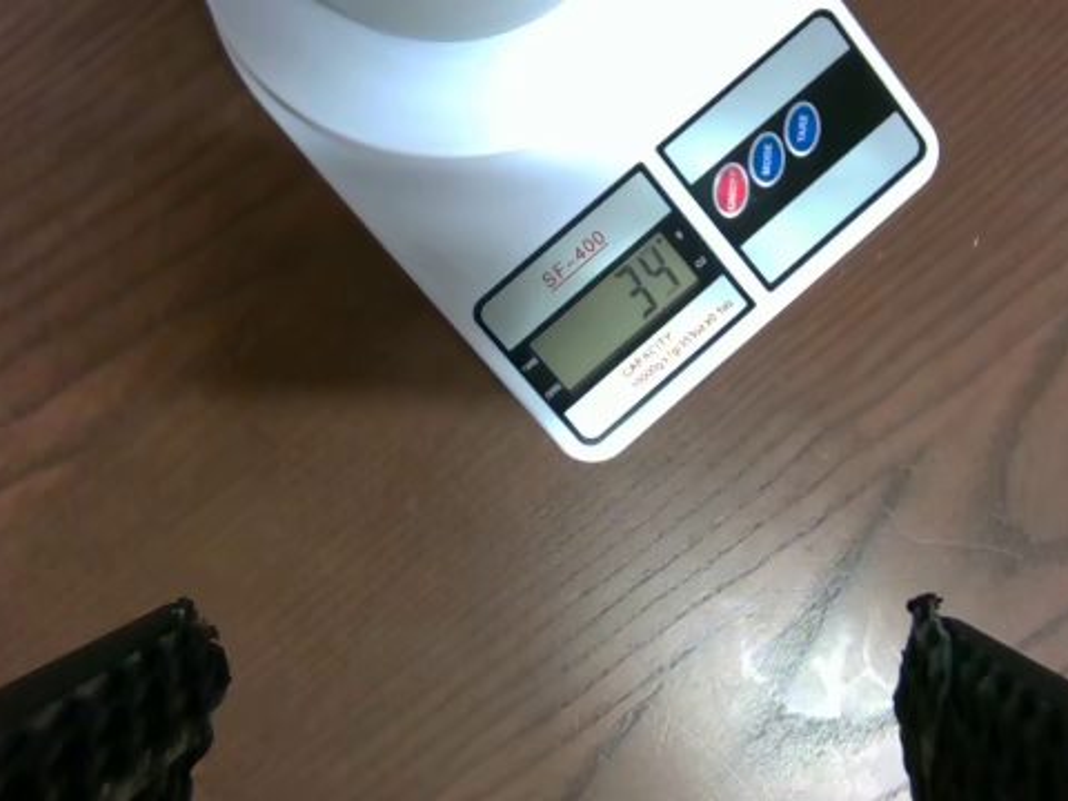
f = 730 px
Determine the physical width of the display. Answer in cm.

1.9 centimetres

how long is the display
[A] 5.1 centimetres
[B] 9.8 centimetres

[A]

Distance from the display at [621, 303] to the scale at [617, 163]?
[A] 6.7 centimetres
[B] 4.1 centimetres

[B]

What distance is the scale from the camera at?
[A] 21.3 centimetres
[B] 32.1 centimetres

[A]

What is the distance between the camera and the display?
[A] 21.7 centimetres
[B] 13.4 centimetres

[A]

